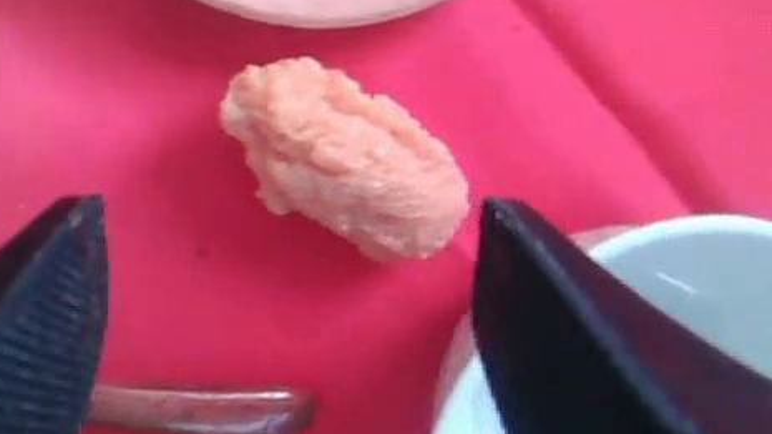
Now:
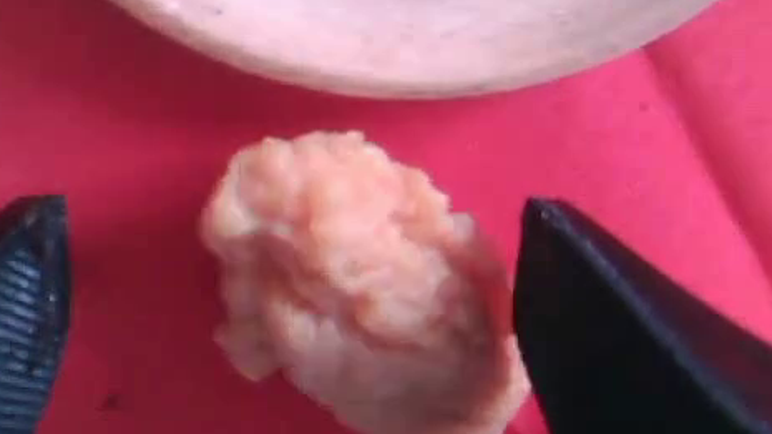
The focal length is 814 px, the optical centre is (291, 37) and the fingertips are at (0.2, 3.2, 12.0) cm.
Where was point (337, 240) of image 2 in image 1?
[285, 113]
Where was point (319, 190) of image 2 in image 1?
[272, 87]
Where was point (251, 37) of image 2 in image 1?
out of view
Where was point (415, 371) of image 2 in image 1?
[355, 187]
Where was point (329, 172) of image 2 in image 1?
[278, 77]
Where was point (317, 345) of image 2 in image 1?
[295, 178]
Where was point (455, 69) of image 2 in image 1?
[370, 6]
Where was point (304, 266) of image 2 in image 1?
[275, 133]
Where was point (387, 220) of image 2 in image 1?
[319, 100]
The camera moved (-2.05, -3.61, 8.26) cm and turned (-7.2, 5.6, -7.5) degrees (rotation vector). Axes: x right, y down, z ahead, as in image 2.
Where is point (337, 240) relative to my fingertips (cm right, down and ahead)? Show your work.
Same point in image 1: (285, 113)
Lens distortion: small
Without the rotation = (285, 113) rotated by (7.2, -5.6, 7.5) degrees = (202, 4)
Disparity in y = 4 - 240 = -236 px
Pixels from centre = 4 - 37 = -33 px
Depth = (focal length * move down - pixels from centre * move ahead) / disparity = (814 * (-3.61) - (-33) * 8.26) / (-236) = (-2938.54 - (-272.58)) / (-236) = -2665.96 / (-236) = 11.3 cm
Right of the camera = (x - centre x) * depth / focal length = (337 - 291) * 11.3 / 814 = 0.6 cm
Down from the camera = (y - centre y) * depth / focal length = (240 - 37) * 11.3 / 814 = 2.8 cm
From the fingertips = (right, down, depth) - fingertips = (0.6, 2.8, 11.3) - (0.2, 3.2, 12.0) = (0.4, -0.4, -0.7) cm
Is that point where the fingertips would close? yes
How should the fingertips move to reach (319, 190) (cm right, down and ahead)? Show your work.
Same point in image 1: (272, 87)
Lens distortion: small
Without the rotation = (272, 87) rotated by (7.2, -5.6, 7.5) degrees = (192, -23)
Disparity in y = -23 - 190 = -213 px
Pixels from centre = -23 - 37 = -60 px
Depth = (focal length * move down - pixels from centre * move ahead) / disparity = (814 * (-3.61) - (-60) * 8.26) / (-213) = (-2938.54 - (-495.6)) / (-213) = -2442.94 / (-213) = 11.5 cm
Right of the camera = (x - centre x) * depth / focal length = (319 - 291) * 11.5 / 814 = 0.4 cm
Down from the camera = (y - centre y) * depth / focal length = (190 - 37) * 11.5 / 814 = 2.2 cm
From the fingertips = (right, down, depth) - fingertips = (0.4, 2.2, 11.5) - (0.2, 3.2, 12.0) = (0.2, -1.0, -0.5) cm
Is that point where the fingertips would close? maybe
